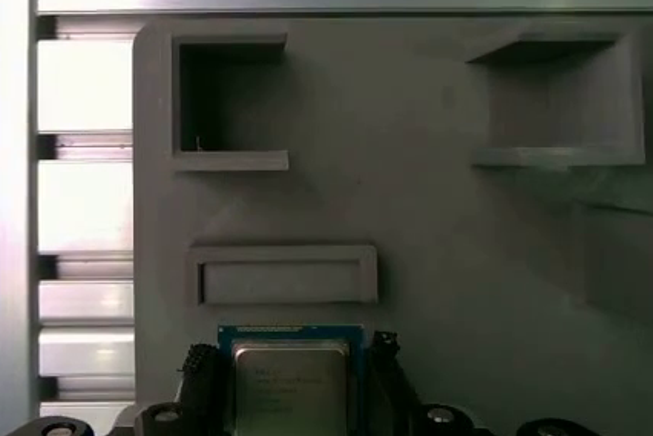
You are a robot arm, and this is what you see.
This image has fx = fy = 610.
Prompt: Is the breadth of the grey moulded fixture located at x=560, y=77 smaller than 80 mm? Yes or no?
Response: yes

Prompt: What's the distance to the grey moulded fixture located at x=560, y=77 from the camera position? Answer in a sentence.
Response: Seen from the camera, the grey moulded fixture located at x=560, y=77 lies at a depth of 187 mm.

